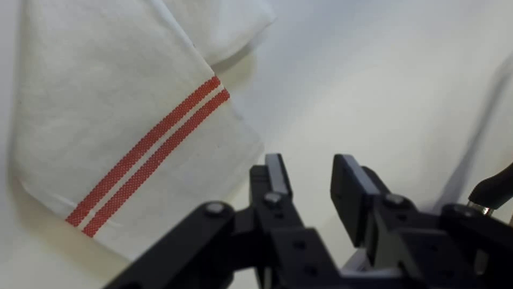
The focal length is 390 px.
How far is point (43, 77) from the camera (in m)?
0.248
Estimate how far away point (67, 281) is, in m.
0.295
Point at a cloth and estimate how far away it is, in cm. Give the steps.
Position in the image: (107, 79)
Edges: (17, 89), (232, 105)
Size in pixels = sqrt((232 - 17)^2 + (105 - 89)^2) = 216 px
True size: about 14.5 cm
Depth = focal length * true size / size in pixels = 390 * 14.5 / 216 = 26.2 cm
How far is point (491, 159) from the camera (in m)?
0.506
